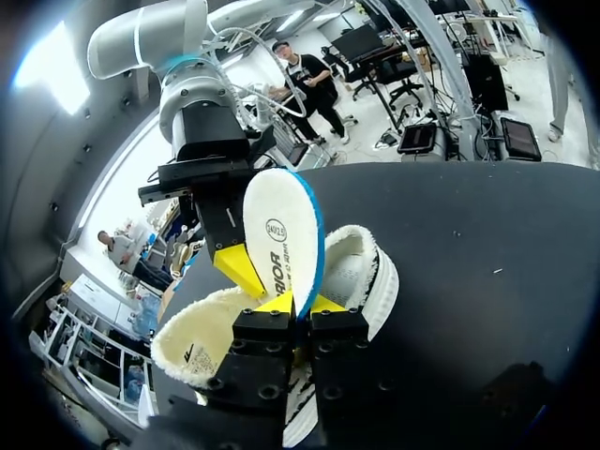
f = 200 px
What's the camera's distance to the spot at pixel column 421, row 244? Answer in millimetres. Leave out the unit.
154

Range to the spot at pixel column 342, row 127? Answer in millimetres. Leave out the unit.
2137

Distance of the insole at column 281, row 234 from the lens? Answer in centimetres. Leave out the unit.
10.0

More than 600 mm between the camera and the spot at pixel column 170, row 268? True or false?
True.

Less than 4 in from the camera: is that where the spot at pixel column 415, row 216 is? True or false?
False.

